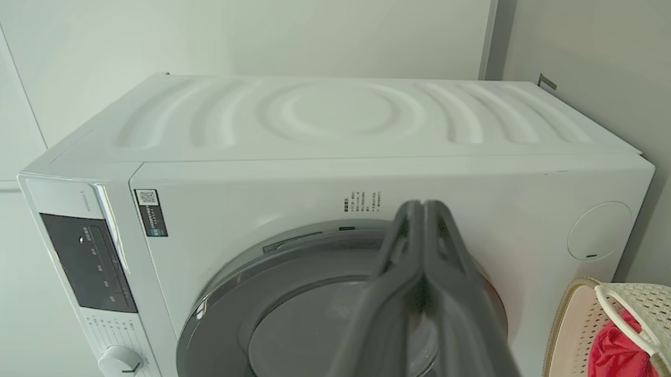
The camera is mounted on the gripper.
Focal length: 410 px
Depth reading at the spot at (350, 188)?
44.2 cm
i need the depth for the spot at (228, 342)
55.6 cm
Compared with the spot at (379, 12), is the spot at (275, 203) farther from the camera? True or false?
False
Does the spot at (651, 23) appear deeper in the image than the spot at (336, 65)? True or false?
False
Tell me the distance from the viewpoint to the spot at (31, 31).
94.8 cm
